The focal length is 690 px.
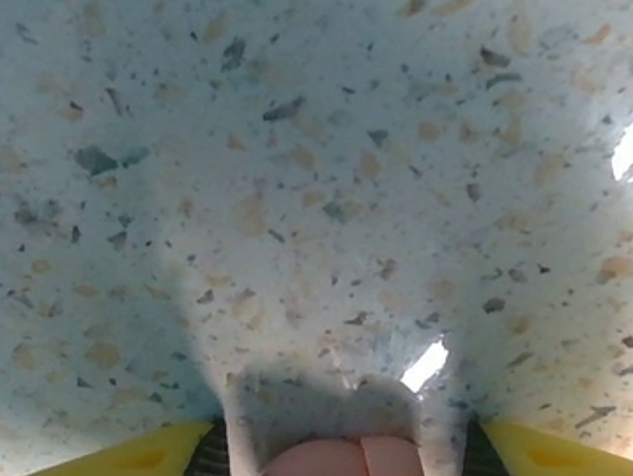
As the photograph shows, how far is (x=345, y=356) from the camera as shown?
8.6 cm

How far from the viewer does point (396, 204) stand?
7.5cm

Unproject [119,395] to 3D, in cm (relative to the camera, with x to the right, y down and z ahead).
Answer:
(-2.6, 2.0, 9.2)

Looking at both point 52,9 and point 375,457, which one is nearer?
point 52,9

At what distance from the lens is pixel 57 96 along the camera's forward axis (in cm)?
7.0

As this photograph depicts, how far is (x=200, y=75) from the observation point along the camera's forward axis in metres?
0.068

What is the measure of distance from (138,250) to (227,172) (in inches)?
0.58

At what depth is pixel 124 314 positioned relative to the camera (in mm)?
85

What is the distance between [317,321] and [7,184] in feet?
0.125

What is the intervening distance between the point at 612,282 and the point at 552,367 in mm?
14

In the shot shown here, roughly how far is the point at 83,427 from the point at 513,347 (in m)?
0.058

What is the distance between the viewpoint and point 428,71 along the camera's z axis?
6.7cm

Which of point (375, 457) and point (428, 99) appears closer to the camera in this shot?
point (428, 99)

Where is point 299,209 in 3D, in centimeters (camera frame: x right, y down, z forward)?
(-0.2, -0.3, 7.6)

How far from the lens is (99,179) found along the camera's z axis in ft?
0.247

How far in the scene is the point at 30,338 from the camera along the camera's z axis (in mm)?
88

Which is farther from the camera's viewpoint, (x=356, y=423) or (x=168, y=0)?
(x=356, y=423)

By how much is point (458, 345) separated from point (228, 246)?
0.030 metres

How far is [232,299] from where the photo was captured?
0.082 metres

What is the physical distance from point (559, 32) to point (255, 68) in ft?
0.096

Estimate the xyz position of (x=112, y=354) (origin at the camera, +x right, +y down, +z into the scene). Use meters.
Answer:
(-0.026, 0.015, 0.088)
